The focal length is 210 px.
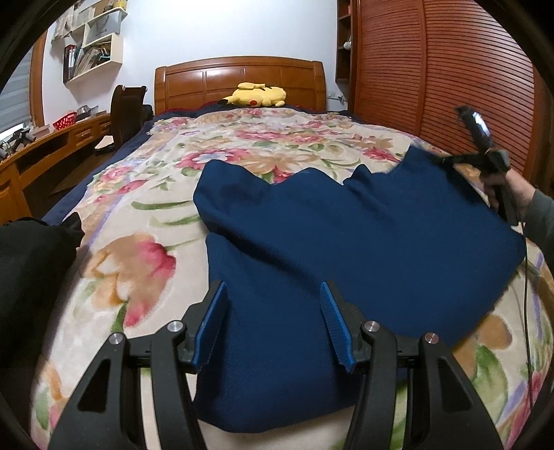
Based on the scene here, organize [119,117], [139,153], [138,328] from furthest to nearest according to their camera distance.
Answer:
[119,117] → [139,153] → [138,328]

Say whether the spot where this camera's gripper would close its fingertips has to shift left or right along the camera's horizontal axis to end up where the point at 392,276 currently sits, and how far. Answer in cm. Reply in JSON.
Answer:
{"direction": "right", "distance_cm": 9.7}

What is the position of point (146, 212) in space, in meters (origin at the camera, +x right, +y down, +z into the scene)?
(-0.220, -0.031, 0.315)

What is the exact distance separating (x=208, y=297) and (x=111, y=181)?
57.9cm

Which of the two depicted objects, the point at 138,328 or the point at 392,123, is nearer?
the point at 138,328

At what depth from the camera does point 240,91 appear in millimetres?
1291

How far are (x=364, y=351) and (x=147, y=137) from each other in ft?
4.050

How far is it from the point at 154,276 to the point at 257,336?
0.507 ft

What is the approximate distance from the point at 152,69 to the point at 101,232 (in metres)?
1.778

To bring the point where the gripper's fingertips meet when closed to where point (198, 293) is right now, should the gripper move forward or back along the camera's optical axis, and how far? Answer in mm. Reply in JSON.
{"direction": "forward", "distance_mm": 64}

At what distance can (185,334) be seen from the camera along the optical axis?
70 mm

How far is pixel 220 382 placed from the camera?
0.087m

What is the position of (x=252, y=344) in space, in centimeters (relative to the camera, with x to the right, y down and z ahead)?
(-1.3, 6.6, 11.0)

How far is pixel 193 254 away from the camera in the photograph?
239 millimetres

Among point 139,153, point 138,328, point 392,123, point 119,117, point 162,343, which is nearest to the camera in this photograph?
point 162,343

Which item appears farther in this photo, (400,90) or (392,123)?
(392,123)

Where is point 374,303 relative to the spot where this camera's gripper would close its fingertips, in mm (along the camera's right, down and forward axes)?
(72, 19, 7)

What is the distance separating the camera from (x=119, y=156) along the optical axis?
26.25 inches

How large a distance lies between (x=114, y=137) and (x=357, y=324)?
1.249 m

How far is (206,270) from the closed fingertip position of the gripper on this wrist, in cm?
11.7

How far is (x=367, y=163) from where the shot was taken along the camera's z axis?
0.533 meters

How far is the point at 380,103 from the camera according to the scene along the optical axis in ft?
3.688

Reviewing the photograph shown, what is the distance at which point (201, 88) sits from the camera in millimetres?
1333

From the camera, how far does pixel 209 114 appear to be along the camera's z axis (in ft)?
3.953

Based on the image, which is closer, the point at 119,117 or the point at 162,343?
the point at 162,343

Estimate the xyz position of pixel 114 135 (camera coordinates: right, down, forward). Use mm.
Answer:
(-840, -495, 790)

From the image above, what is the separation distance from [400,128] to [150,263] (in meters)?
1.372
